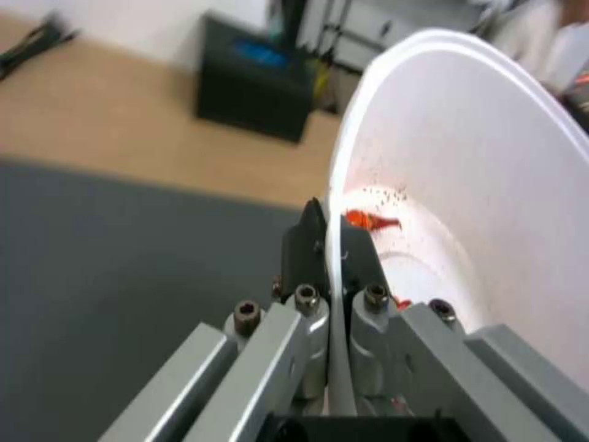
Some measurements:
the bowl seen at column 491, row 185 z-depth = 22.4 cm
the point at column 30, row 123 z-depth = 40.7 cm
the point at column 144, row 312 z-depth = 33.0 cm
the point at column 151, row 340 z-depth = 31.7 cm
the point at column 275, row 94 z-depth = 52.3 cm
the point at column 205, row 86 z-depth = 49.8 cm
